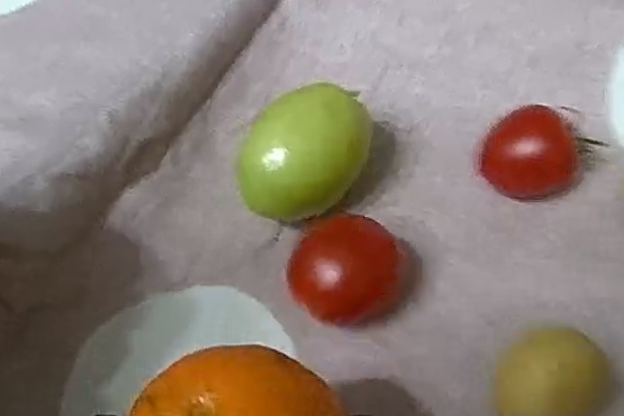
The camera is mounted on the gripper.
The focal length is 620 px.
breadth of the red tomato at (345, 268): 2.9 centimeters
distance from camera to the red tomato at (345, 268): 15.4 centimeters
